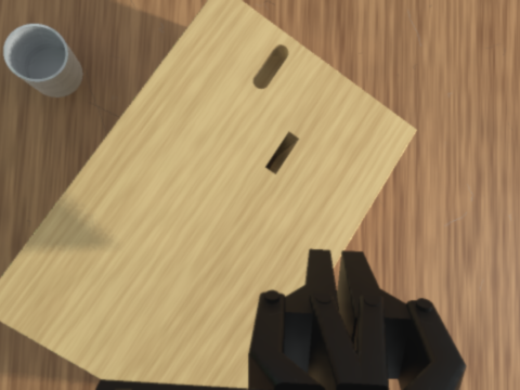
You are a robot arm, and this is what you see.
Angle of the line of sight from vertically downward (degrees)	9
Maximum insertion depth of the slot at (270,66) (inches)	0.6
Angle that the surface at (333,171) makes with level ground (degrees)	0
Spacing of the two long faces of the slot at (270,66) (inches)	0.3
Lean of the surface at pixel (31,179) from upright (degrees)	90
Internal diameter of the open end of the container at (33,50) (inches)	1.1
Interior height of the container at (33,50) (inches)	1.0
